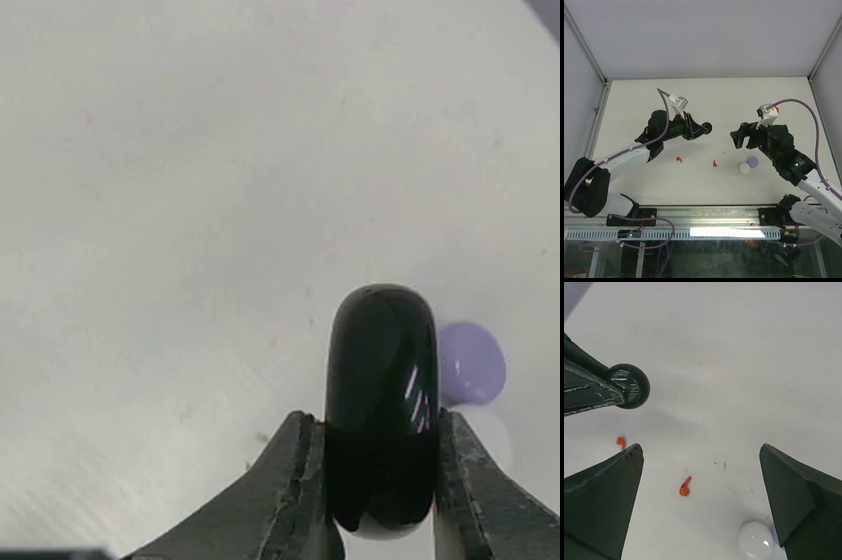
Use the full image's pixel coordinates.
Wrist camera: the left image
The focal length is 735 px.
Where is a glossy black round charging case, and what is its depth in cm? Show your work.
Position in the image: (383, 396)
Opposite edges: (382, 285), (382, 525)
Span in pixels = 525 - 285 = 240 px
Physical span ≈ 4.4 cm
Distance from the camera = focal length · physical span / span in pixels = 735 · 4.4 / 240 = 13.5 cm
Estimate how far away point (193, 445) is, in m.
0.31
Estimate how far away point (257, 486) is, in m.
0.10
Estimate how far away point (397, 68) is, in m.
0.50
